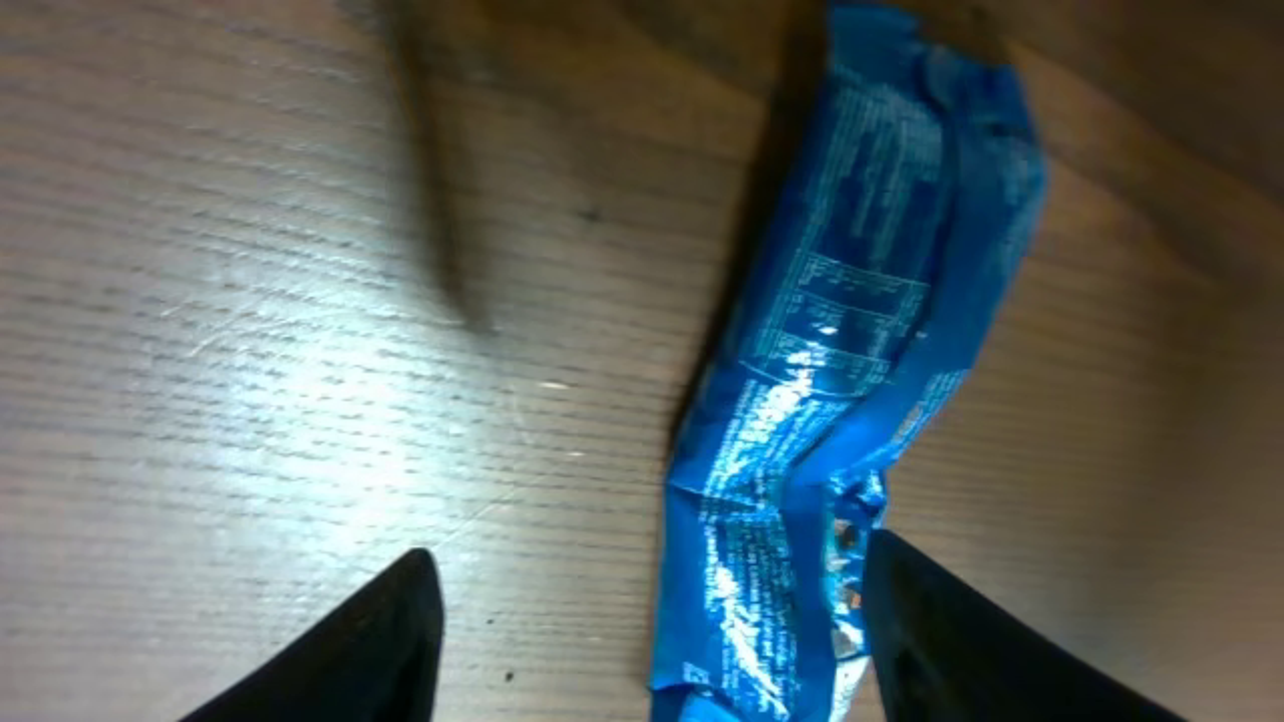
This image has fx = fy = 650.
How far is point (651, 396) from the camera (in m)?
0.141
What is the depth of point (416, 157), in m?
0.110
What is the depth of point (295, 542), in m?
0.137
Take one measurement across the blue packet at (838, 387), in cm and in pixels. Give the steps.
True size ~ 4.2 cm
Edge pixels: (719, 345), (927, 419)
Apparent size = sqrt((927 - 719)**2 + (419 - 345)**2) = 221 px
